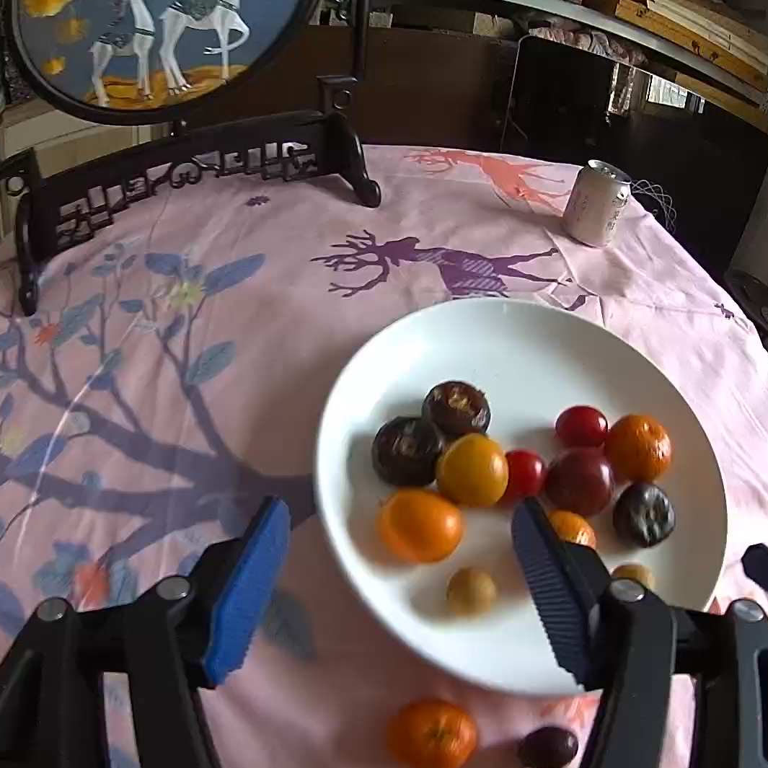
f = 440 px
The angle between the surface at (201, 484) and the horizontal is 0 degrees.
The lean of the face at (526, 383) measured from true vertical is 85 degrees.
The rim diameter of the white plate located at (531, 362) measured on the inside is 24.1 cm.
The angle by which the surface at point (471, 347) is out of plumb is 58 degrees.
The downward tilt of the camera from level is 50 degrees.
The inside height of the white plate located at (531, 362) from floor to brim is 2.9 cm.
